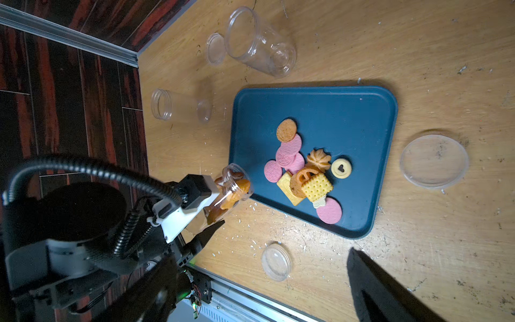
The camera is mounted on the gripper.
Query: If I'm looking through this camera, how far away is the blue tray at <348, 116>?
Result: 28.3 centimeters
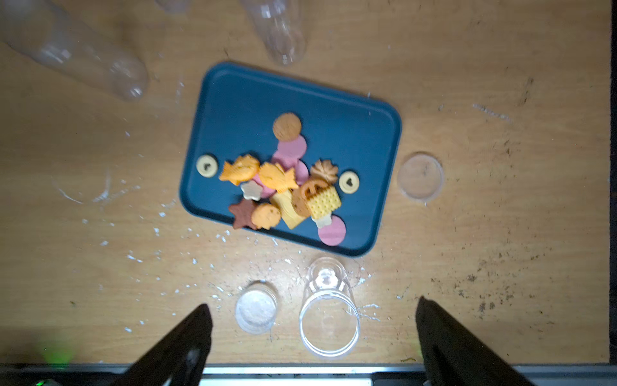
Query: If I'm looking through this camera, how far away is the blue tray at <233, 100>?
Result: 33.6 centimeters
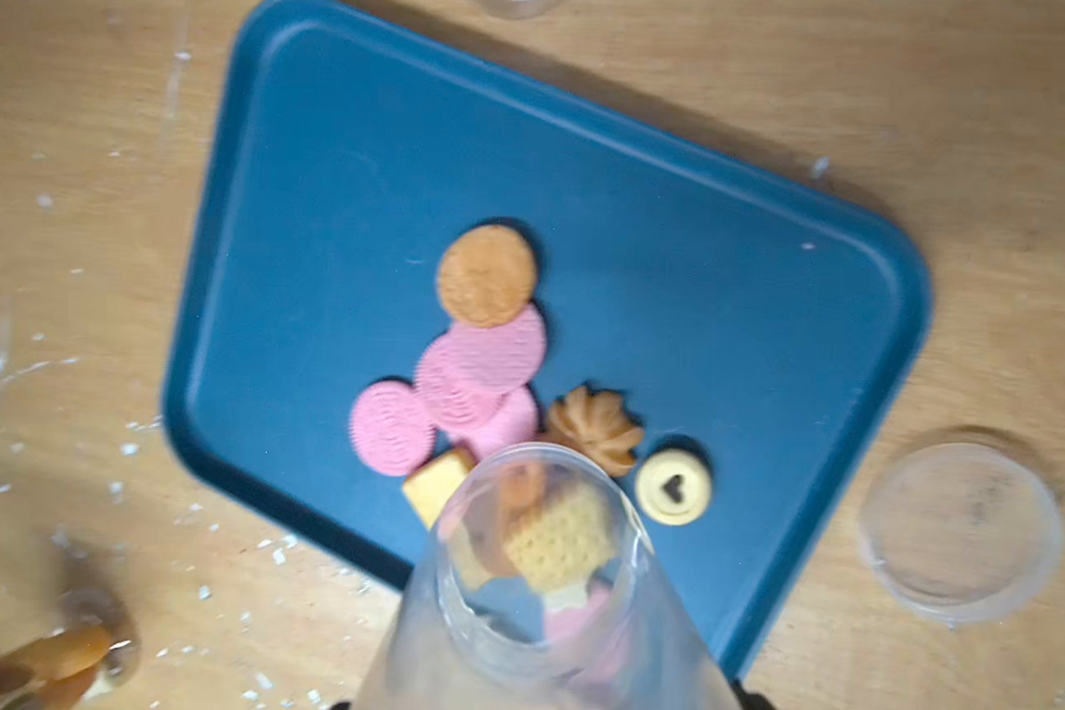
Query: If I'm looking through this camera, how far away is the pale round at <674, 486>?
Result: 23.4 centimeters
